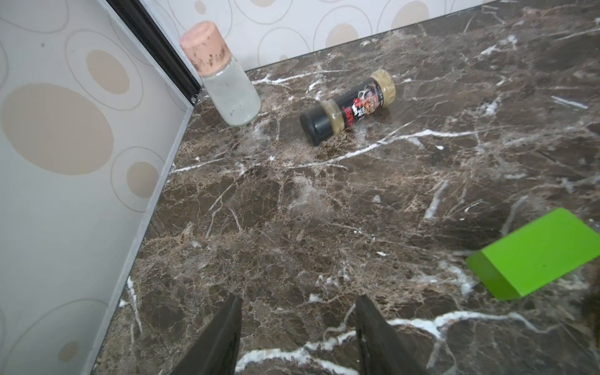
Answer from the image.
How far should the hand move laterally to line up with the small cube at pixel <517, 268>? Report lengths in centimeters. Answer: 13.7 cm right.
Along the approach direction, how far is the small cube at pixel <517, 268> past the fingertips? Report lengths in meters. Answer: 0.032 m.
